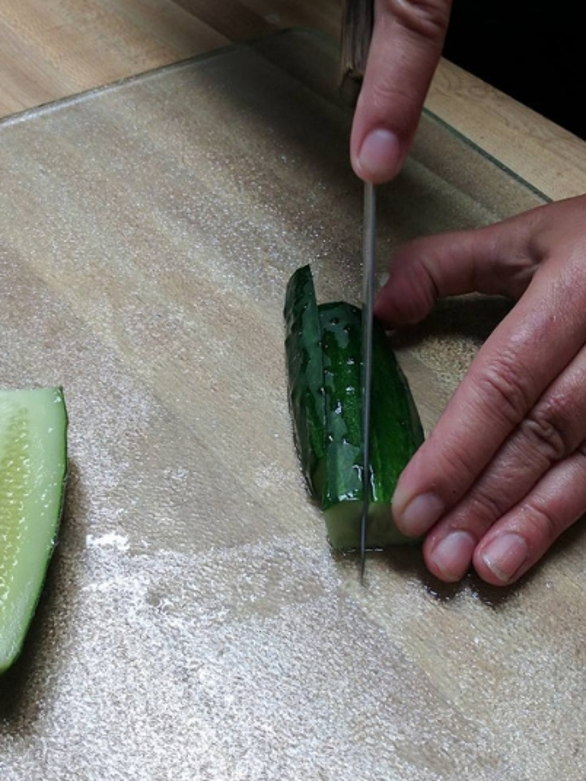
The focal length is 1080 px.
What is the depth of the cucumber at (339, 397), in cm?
35.0
